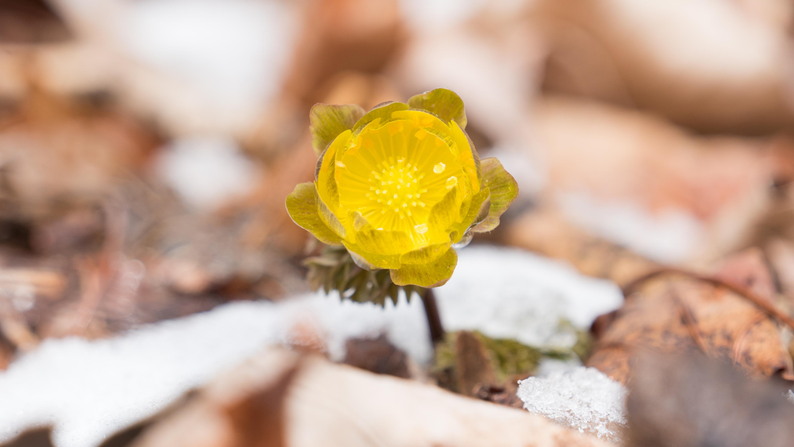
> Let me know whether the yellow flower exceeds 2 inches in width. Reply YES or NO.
NO
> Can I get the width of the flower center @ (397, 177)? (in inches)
0.8
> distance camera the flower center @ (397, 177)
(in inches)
3.3
